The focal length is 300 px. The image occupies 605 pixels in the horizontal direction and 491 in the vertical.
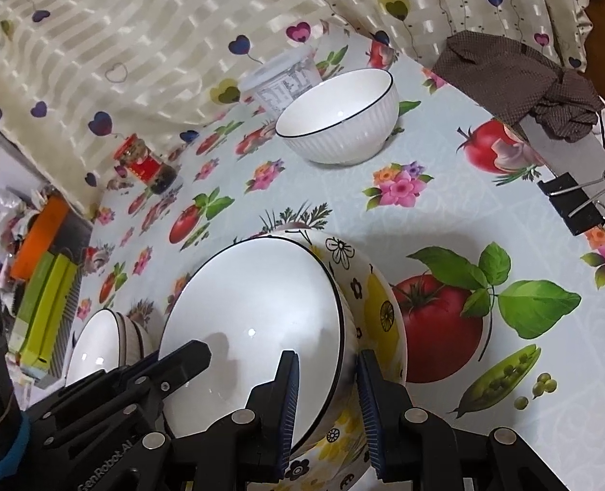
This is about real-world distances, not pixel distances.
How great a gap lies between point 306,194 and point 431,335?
18.2cm

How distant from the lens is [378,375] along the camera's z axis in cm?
9.3

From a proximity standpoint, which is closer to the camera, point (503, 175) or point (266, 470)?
point (266, 470)

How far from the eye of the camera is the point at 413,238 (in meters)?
0.195

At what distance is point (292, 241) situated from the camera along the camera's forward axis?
14.6cm

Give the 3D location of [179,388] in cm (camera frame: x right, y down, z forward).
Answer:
(-7.3, 8.0, 14.7)

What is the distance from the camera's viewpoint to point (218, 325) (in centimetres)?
17.0

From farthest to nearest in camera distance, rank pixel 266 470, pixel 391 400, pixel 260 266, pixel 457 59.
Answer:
pixel 457 59, pixel 260 266, pixel 391 400, pixel 266 470

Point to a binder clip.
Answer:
(575, 201)

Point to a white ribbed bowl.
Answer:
[339,120]

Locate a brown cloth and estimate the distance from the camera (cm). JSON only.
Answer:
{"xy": [517, 76], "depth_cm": 38.7}

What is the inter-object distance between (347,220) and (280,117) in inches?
5.22

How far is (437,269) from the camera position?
0.173 meters

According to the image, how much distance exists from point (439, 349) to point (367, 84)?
0.829ft

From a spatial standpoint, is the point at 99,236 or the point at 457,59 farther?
the point at 99,236

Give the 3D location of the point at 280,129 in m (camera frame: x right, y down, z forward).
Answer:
(-0.022, -0.111, 0.268)

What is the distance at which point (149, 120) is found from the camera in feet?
1.905

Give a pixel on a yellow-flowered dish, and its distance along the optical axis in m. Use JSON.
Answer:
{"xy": [380, 312], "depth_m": 0.126}

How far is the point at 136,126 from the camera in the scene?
583mm

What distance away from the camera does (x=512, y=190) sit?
17.2cm

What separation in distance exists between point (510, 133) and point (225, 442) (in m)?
0.279
